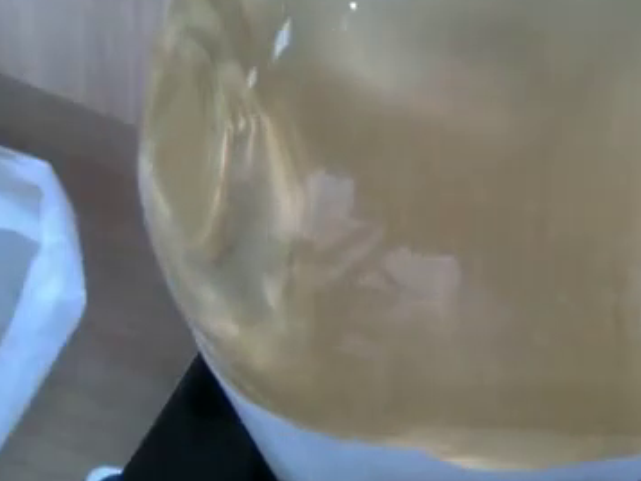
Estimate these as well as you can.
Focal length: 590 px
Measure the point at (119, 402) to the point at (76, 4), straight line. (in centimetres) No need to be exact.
28
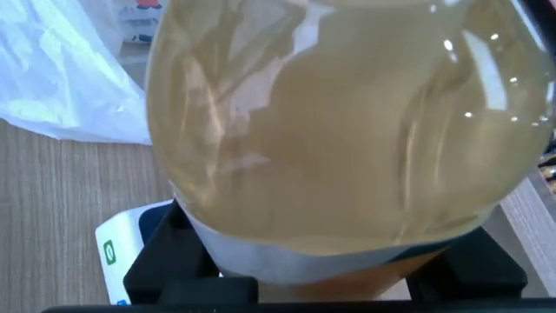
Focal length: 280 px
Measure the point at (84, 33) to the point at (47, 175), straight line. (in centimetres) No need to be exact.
12
